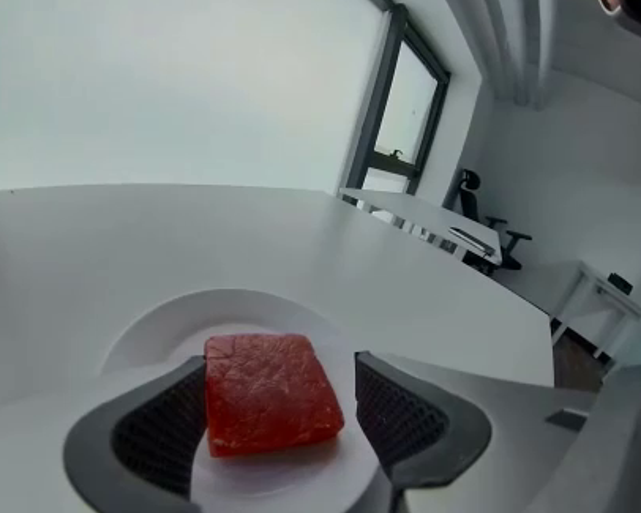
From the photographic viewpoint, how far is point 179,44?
480 millimetres

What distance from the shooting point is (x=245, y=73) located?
675mm

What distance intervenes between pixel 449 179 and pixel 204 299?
205.5 centimetres

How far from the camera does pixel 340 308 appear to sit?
26.4 cm

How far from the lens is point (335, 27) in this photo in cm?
80.0

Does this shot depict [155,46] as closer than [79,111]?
No

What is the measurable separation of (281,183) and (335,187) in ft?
1.320

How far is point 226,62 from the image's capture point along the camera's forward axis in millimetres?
610

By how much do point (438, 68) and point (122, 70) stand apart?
1.888 m

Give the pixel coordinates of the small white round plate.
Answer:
(196,318)

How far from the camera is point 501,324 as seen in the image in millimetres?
323

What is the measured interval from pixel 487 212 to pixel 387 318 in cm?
280.5

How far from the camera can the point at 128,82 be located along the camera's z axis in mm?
444

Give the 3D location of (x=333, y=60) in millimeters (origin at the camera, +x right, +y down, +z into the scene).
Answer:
(87, -888, 895)

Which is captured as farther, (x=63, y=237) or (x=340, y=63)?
(x=340, y=63)

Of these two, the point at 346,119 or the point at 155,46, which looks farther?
the point at 346,119

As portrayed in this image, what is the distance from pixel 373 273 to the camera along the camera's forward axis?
353 mm

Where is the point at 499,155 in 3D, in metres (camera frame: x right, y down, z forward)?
(1.935, -1.027, 2.151)
